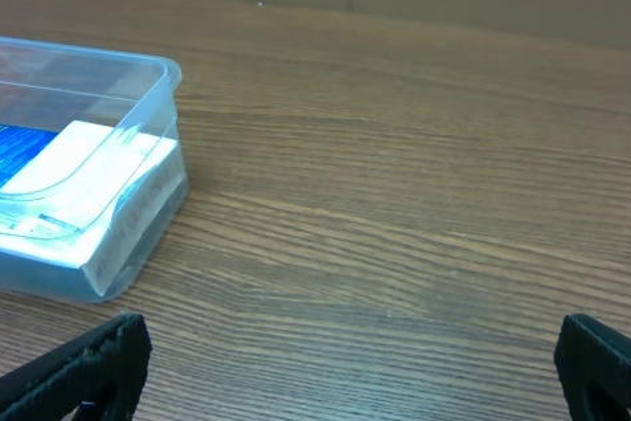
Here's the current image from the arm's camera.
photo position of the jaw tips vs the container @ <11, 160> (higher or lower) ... Lower
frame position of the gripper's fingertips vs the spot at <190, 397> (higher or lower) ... Higher
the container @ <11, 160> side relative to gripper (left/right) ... Left
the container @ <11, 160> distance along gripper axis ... 0.191 m
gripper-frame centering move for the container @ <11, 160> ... Left by 0.226 m, down by 0.035 m
